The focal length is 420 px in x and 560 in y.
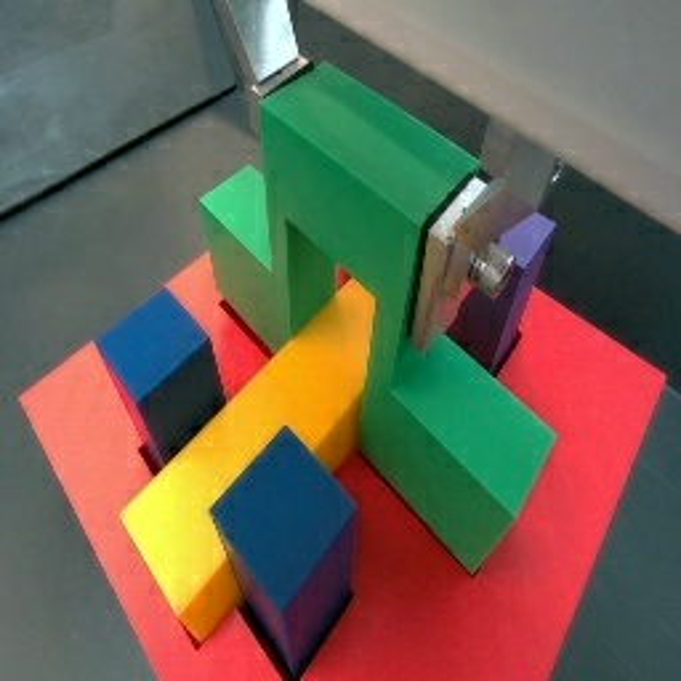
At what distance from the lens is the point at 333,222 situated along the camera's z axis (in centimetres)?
12.1

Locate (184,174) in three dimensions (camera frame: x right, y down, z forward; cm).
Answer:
(-14.0, -11.8, 39.2)

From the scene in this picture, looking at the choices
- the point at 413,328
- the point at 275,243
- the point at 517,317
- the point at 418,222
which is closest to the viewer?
the point at 418,222

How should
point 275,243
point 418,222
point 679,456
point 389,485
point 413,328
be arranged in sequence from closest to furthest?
1. point 418,222
2. point 413,328
3. point 275,243
4. point 389,485
5. point 679,456

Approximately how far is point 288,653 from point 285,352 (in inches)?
3.40

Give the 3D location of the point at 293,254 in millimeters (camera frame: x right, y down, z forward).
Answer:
(-14, -24, 152)

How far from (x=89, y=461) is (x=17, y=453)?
0.102m

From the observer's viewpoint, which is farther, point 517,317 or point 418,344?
point 517,317

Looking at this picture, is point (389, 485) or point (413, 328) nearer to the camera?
point (413, 328)

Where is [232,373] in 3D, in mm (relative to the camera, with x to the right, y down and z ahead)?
(-51, 13, 210)

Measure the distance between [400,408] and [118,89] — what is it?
1.351 feet

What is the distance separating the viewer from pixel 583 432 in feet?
0.631

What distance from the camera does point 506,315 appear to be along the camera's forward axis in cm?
18.2

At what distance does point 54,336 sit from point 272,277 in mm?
217

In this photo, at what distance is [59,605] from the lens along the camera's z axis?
205mm

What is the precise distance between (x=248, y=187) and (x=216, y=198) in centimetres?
1.5

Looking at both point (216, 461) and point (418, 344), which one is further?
point (216, 461)

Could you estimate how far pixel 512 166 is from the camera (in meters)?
0.092

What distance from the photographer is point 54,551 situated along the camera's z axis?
21.8cm

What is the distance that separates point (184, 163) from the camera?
402mm

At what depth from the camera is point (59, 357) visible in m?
0.284

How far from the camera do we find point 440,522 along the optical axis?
0.498 feet

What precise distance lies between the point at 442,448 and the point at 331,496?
0.038 metres
